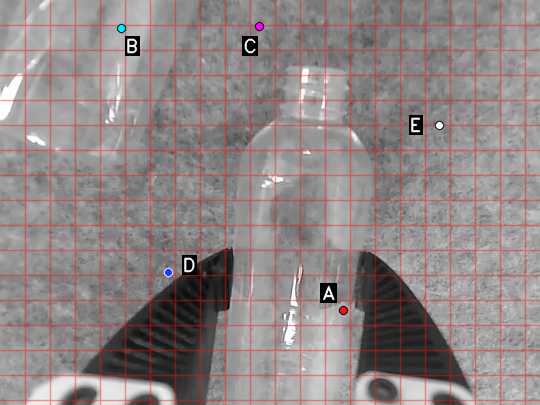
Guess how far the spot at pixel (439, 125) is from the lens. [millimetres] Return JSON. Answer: {"result_mm": 139}
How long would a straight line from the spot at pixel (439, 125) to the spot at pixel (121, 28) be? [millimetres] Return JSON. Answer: {"result_mm": 113}
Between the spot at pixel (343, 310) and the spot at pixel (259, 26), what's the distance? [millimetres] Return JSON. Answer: {"result_mm": 99}
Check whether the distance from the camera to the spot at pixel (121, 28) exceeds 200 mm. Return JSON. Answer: {"result": false}
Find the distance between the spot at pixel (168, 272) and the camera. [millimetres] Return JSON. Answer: {"result_mm": 145}
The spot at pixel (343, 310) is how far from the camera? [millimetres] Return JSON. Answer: {"result_mm": 130}
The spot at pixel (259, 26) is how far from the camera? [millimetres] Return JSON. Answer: {"result_mm": 125}
